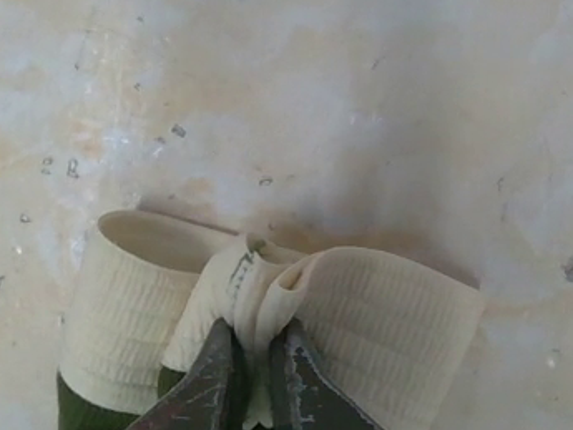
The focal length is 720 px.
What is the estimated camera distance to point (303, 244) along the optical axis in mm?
156

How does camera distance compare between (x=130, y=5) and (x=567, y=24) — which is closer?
(x=567, y=24)

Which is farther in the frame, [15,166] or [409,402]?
[15,166]

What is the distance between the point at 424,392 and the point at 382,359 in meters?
0.012

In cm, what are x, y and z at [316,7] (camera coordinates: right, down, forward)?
(0.6, -4.2, 14.6)

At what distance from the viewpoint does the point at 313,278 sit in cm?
13.9

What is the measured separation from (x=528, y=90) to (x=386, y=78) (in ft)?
0.090

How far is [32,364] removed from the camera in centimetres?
18.2

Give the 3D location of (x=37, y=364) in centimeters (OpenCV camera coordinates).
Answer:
(-6.3, 3.8, 18.1)

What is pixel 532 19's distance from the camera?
13.6cm

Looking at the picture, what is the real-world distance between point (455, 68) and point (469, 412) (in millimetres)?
73

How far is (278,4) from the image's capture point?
14.7cm

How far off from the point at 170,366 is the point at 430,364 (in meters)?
0.056

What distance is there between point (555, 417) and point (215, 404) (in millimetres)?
87

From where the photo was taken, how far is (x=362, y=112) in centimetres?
14.7

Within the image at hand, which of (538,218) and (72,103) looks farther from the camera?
(72,103)

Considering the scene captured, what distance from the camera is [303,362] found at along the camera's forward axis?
0.116 metres

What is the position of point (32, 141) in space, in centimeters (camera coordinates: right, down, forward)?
(-6.0, -1.7, 16.9)

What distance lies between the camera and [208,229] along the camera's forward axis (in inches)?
6.33

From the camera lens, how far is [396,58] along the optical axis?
14.3cm

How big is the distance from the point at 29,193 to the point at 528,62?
116 millimetres
